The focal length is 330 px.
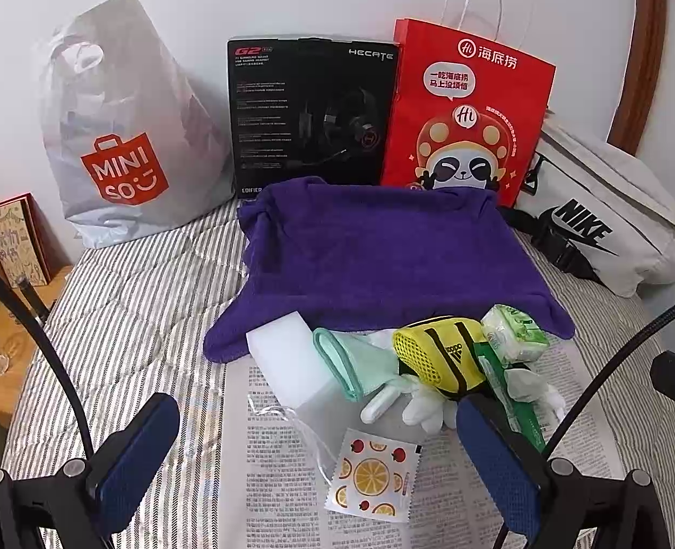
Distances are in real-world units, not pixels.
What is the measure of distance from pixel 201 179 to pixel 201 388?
10.53 inches

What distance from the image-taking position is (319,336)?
0.260 m

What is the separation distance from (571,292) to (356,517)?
1.338 ft

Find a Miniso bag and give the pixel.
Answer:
(125, 142)

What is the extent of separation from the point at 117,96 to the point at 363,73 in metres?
0.282

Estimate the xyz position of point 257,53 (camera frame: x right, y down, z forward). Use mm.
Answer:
(-90, -266, 324)

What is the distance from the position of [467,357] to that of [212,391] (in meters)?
0.220

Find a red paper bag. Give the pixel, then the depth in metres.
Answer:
(470, 110), 0.387 metres

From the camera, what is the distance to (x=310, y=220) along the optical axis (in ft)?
1.377

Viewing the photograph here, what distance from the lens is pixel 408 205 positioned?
0.456 metres

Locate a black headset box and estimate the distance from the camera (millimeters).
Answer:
(308,110), 385 millimeters

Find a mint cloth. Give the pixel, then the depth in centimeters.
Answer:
[352, 361], 23.6 centimeters

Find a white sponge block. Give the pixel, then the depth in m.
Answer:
[289,364], 0.246 m

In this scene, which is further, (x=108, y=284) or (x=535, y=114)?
(x=535, y=114)

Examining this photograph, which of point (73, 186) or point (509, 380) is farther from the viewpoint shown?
point (73, 186)

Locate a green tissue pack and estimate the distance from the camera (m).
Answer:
(514,334), 0.273 m

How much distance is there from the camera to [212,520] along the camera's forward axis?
174mm

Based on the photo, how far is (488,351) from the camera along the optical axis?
0.893ft

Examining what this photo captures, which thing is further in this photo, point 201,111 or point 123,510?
point 201,111

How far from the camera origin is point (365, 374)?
22.9 centimetres

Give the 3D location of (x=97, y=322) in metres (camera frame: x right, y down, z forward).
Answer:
(-0.261, 0.048, 0.290)

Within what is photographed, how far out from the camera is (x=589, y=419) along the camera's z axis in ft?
0.797

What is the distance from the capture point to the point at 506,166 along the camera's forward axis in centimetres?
43.8
